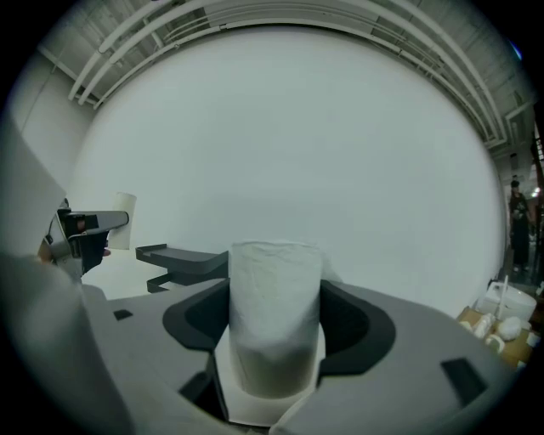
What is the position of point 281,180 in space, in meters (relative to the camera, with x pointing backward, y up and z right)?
(-0.247, 0.070, 0.016)

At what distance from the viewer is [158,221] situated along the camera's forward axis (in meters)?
0.264

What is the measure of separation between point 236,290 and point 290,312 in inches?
1.74

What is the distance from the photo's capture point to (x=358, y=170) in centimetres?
23.8

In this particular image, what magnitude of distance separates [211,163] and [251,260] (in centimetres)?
25.9

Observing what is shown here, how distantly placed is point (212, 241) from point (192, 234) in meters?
0.052

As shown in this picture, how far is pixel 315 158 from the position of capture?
24.5 centimetres

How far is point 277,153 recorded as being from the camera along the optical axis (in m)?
0.251

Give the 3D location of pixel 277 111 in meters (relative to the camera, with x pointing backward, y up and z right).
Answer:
(-0.258, 0.252, 0.009)

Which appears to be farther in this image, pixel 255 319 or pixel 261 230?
pixel 261 230

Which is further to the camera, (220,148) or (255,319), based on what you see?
(220,148)

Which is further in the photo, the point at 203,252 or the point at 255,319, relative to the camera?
the point at 203,252

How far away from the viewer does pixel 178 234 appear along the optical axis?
258mm

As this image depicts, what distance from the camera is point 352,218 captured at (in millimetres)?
233

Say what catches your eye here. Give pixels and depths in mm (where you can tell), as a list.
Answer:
- holder (180, 261): 159 mm
- person (517, 223)

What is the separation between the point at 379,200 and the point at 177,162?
486 mm

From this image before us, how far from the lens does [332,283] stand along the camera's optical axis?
9.1cm

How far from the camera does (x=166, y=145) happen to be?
0.275m
